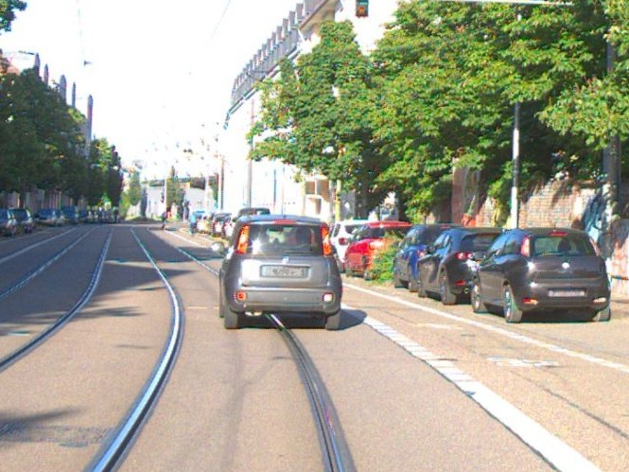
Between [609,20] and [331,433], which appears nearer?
[331,433]

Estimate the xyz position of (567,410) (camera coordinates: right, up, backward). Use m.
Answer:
(2.03, -1.34, -12.24)

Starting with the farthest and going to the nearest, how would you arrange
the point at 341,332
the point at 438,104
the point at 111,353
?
the point at 438,104, the point at 341,332, the point at 111,353

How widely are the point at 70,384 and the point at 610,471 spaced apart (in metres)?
6.01

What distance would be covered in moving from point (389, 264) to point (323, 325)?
53.3 ft

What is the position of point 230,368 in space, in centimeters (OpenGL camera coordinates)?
(-85, -128, -1551)

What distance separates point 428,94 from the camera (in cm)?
4083

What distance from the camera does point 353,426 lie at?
11.5 m

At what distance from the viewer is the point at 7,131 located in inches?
3151

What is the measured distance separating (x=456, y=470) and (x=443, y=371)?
6.12m

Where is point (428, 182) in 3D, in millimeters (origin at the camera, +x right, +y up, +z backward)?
(3897, 1758, -51689)

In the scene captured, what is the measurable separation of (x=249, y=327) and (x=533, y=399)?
8777 mm

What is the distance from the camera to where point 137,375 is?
14655 mm

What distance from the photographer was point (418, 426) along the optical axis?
1132 centimetres

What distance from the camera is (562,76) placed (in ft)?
109

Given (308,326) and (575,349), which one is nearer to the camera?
(575,349)

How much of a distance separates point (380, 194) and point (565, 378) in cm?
4808

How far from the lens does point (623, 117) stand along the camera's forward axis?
25188 millimetres

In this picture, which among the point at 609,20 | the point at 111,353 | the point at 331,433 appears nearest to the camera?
the point at 331,433

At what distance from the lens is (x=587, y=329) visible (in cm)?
2264

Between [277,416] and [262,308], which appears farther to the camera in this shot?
[262,308]

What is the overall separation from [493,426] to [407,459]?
1.54m

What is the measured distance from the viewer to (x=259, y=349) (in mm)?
17857
